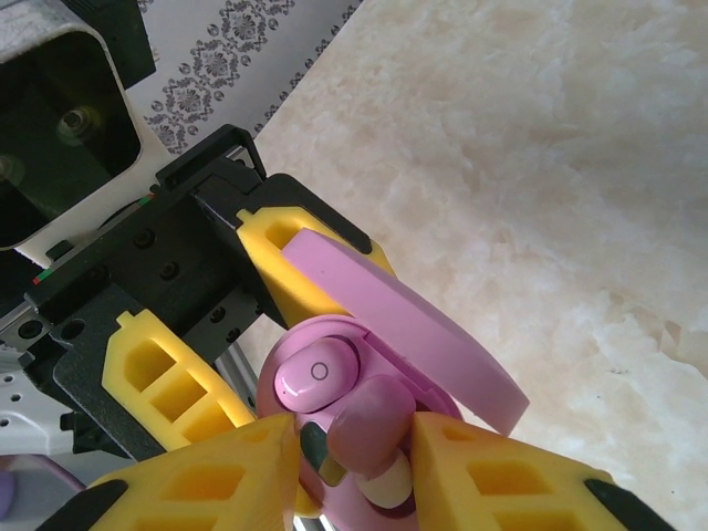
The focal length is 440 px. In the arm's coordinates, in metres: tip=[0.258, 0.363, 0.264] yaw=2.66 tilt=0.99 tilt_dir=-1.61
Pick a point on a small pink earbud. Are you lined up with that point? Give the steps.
Small pink earbud: at (321, 373)
Going straight down, the gripper lands at: (357, 434)
Gap right in the picture ≈ -0.009 m
Gap up in the picture ≈ 0.013 m
Picture right, in the arm's axes = (cos(yaw), sin(yaw)) = (cos(2.66), sin(2.66)) = (-0.886, 0.463)
Picture up, in the arm's axes = (-sin(yaw), cos(yaw)) = (-0.463, -0.886)
Move = gap right × picture right + gap up × picture up = -0.009 × (-0.886, 0.463) + 0.013 × (-0.463, -0.886) = (0.002, -0.016) m
Target = tip + move = (0.258, 0.363) + (0.002, -0.016) = (0.260, 0.347) m
Distance to move = √(0.002² + (-0.016)²) = 0.016 m
Lined up (within 0.02 m)? 0.016 < 0.02, so yes
